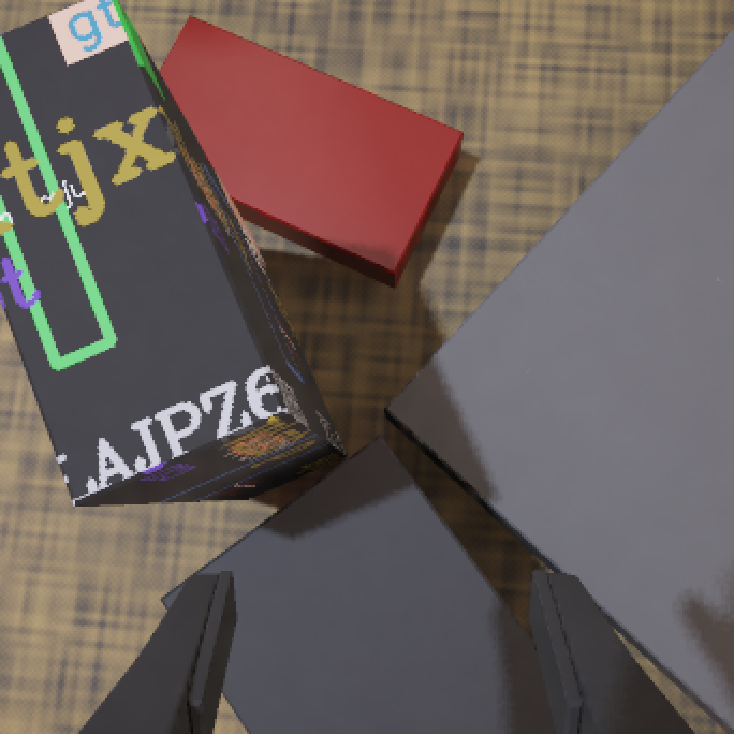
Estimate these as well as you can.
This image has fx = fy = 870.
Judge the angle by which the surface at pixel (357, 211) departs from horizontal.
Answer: 0°
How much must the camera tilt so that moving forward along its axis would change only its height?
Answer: 8°
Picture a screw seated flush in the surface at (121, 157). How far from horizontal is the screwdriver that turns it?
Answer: 90°
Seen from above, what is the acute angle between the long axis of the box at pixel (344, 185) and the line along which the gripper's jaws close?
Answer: 26°
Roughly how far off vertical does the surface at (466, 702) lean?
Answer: 90°
